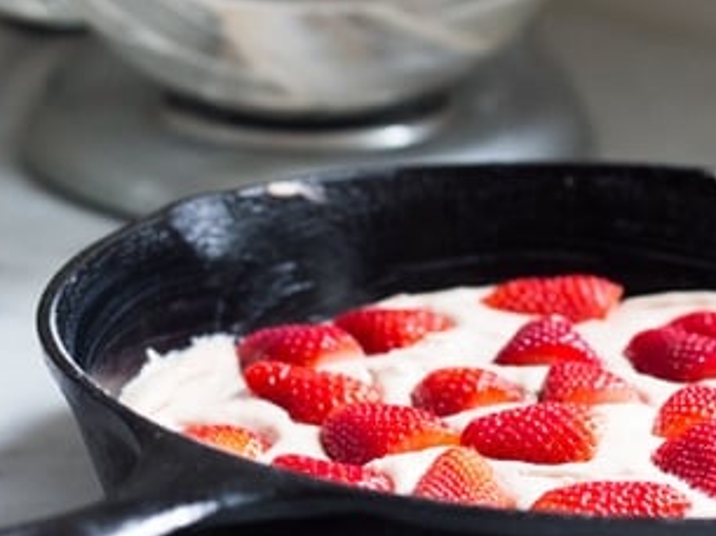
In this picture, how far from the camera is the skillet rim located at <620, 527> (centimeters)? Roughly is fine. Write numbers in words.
seventy-eight centimetres
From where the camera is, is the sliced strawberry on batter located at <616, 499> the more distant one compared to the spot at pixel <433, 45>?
no
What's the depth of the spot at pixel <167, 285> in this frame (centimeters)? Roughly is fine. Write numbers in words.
one hundred centimetres
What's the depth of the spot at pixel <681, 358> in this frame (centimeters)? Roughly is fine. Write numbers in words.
ninety-seven centimetres
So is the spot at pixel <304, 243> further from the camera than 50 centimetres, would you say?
yes
